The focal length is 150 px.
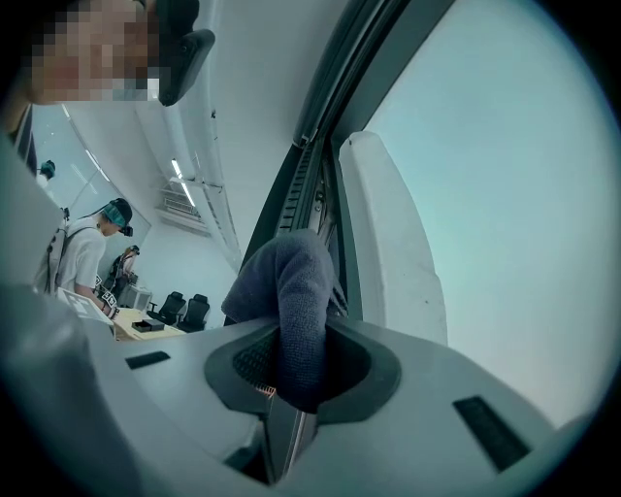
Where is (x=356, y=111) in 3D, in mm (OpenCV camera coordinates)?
(86, -231, 200)

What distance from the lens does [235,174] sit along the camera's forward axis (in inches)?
20.15

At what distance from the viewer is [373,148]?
20.6 cm

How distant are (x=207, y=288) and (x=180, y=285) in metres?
0.728

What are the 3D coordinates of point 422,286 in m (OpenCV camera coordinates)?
(0.113, 0.044, 0.121)

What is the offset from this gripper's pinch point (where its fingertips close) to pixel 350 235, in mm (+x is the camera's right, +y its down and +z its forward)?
(61, -62, 75)

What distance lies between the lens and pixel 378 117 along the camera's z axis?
191mm

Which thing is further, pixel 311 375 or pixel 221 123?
pixel 221 123

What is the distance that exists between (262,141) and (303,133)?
0.220 metres

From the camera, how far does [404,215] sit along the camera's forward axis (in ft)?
0.501

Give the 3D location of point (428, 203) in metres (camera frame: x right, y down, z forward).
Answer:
(0.126, -0.041, 0.125)

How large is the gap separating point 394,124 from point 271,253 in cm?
24.5

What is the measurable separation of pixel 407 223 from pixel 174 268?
4.566 metres

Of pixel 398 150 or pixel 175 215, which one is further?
pixel 175 215

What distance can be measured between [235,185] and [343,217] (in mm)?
561

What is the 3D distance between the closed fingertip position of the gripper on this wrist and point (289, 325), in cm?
2.2

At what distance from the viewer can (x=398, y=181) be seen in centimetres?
16.4

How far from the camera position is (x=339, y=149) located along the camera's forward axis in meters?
0.253

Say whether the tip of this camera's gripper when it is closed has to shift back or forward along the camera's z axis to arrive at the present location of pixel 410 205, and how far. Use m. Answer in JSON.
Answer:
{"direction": "forward", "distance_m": 0.040}

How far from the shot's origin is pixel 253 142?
388 millimetres

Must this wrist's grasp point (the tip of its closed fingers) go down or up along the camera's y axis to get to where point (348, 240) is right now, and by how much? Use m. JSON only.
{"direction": "up", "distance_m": 0.056}

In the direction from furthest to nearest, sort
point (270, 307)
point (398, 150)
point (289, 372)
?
point (398, 150)
point (270, 307)
point (289, 372)

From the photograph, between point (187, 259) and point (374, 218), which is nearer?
point (374, 218)

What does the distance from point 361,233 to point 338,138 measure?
0.212 metres

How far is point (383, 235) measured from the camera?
164mm

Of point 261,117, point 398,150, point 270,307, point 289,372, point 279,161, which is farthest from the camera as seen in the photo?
point 279,161

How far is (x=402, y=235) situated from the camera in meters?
0.150
